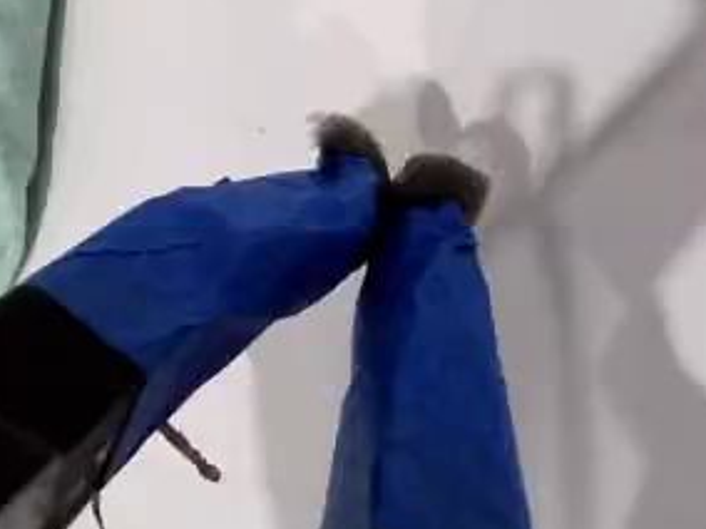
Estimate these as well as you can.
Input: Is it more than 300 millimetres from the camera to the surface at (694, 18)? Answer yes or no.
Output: no
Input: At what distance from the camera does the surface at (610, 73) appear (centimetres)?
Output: Somewhere near 18.8 centimetres.
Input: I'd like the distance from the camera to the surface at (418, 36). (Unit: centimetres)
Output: It's roughly 20.5 centimetres from the lens.
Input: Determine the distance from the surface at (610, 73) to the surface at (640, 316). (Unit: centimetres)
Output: Close to 3.8 centimetres.
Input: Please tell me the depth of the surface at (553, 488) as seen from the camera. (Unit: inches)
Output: It's roughly 7.9 inches from the lens.
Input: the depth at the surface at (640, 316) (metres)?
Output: It's roughly 0.189 metres from the lens.
